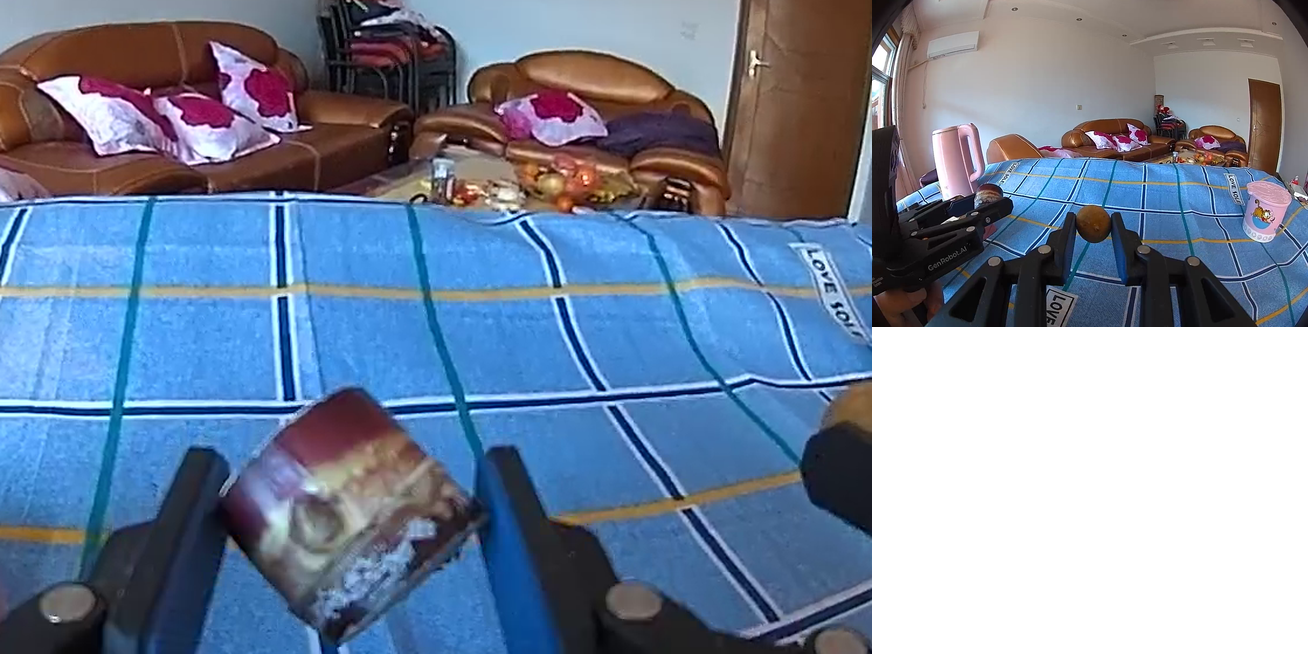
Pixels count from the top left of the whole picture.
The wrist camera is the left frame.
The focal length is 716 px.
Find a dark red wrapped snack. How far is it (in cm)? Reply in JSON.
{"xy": [350, 545], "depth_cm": 9.5}
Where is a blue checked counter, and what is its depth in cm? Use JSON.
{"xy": [372, 330], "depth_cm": 36.1}
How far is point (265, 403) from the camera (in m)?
0.32
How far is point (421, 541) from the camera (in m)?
0.10
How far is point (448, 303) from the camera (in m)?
0.39
